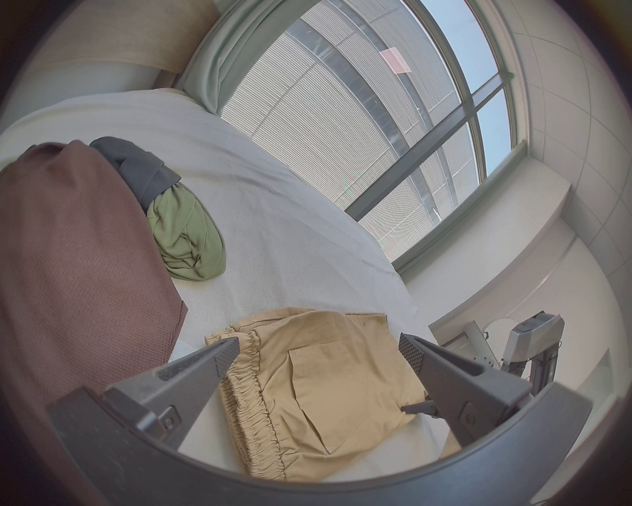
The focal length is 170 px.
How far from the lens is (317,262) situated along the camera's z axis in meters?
0.434

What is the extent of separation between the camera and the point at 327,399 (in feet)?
0.563

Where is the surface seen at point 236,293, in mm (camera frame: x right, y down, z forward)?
(-107, 53, 213)

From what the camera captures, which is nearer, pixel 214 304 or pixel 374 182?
pixel 214 304

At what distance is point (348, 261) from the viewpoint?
2.008 feet

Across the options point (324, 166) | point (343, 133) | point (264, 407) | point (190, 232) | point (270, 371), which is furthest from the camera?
point (324, 166)

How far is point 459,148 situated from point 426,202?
2.230 feet

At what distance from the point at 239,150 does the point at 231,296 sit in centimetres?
59.2

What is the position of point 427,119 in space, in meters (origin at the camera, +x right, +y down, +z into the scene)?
(0.961, -1.150, 1.060)

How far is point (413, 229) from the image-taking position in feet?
5.922

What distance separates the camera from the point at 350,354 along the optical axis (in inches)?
10.34

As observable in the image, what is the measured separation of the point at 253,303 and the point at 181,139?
1.464 feet

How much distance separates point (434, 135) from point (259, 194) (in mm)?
1588

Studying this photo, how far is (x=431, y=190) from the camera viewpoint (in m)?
1.475

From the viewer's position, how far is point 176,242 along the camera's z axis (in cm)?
16.1

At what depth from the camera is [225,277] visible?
0.711ft

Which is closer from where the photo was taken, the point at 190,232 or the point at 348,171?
the point at 190,232

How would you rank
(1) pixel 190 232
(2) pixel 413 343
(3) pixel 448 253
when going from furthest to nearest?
(3) pixel 448 253 → (1) pixel 190 232 → (2) pixel 413 343

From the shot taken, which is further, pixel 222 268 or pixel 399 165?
pixel 399 165

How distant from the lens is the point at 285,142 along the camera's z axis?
1.014m

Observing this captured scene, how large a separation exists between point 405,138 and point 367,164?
424 mm

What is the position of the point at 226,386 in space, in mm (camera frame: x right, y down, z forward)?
(-72, 108, 107)

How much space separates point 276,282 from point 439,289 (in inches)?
81.18
